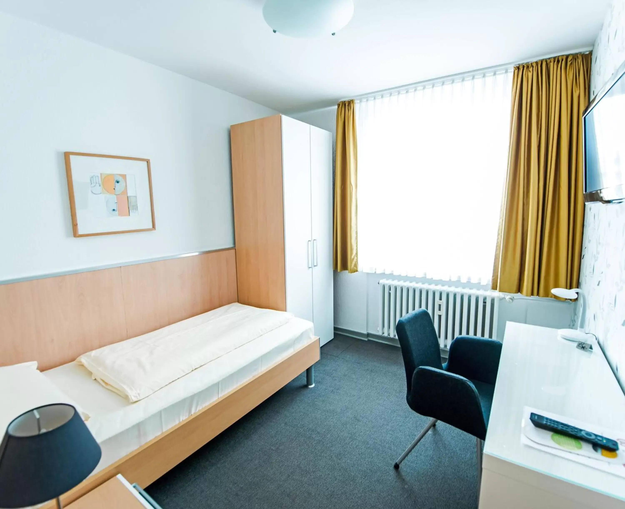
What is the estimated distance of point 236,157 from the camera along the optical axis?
10.3 ft

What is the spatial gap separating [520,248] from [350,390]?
182cm

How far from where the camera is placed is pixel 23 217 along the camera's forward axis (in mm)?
1930

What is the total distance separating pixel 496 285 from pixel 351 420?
1652mm

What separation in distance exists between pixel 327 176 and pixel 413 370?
7.43 feet

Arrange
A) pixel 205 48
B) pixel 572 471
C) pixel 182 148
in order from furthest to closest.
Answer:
pixel 182 148
pixel 205 48
pixel 572 471

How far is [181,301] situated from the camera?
112 inches

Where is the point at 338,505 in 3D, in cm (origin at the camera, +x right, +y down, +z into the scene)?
(13, 130, 169)

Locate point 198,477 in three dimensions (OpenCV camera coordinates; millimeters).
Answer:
(-656, 1284, 1871)

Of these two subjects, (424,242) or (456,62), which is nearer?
(456,62)

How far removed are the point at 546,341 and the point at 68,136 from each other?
317 centimetres

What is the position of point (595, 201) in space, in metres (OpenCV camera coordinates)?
(1.42, -0.27, 1.63)

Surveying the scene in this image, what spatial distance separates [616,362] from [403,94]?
8.75 feet

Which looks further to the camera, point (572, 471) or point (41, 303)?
point (41, 303)

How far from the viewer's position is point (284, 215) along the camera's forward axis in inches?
115

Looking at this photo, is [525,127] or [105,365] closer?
[105,365]

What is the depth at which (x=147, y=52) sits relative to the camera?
2.31m

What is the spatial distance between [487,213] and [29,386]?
3294mm

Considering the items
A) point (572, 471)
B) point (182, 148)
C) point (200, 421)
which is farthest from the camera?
point (182, 148)

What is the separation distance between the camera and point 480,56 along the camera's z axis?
2473 mm

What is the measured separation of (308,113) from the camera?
388 centimetres

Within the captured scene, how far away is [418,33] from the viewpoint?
2.11m

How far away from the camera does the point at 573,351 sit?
173 centimetres
